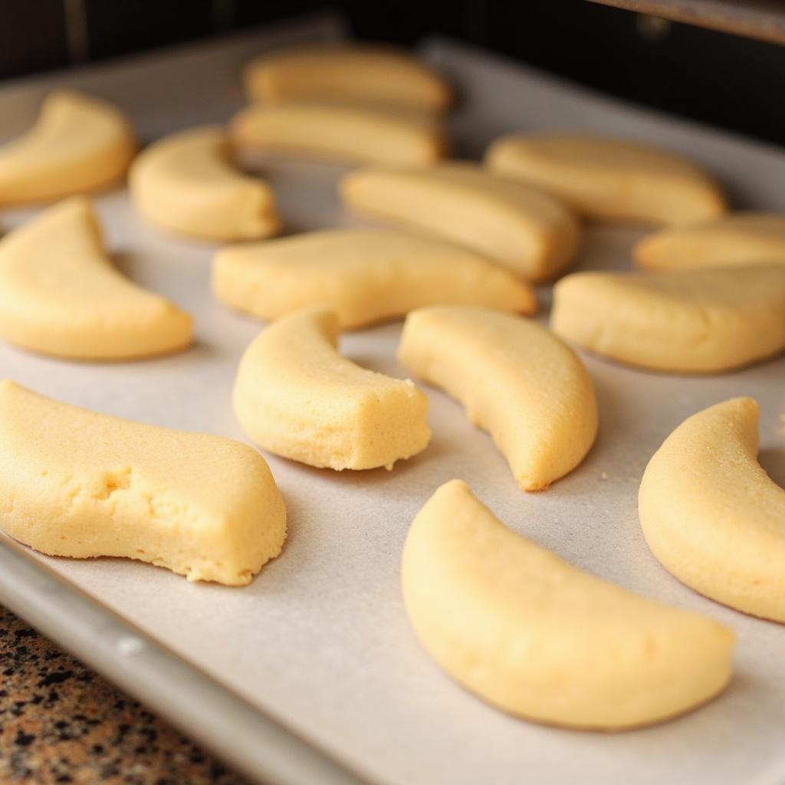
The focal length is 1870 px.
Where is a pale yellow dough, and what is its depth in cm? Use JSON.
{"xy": [550, 625], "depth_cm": 36.0}
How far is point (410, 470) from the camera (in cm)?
44.5
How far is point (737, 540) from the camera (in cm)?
39.1
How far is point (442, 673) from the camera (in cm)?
37.3
